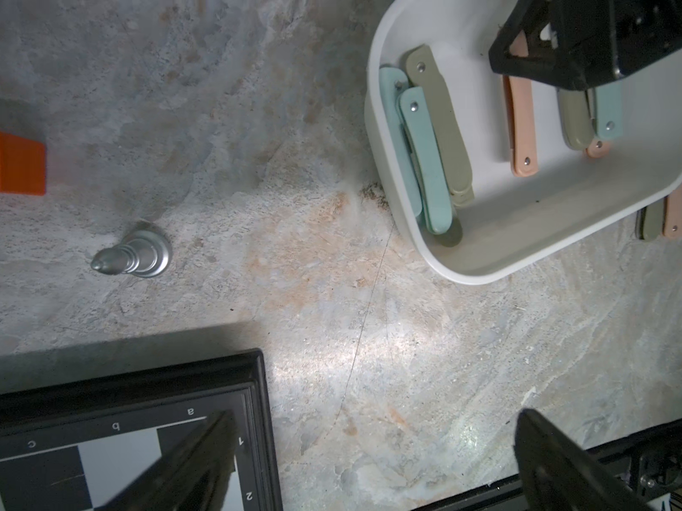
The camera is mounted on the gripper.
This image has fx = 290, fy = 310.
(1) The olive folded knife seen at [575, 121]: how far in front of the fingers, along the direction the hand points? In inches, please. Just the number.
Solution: 8.0
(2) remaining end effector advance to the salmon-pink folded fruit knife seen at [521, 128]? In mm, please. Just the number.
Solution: 178
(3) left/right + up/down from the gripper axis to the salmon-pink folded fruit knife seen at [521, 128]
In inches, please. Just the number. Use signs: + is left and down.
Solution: (-4.5, -2.9)
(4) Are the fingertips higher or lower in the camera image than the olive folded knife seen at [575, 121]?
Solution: lower
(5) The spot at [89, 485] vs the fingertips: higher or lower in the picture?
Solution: lower
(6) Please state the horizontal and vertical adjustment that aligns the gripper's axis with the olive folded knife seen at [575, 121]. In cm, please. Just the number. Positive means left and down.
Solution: (-17.3, -7.7)
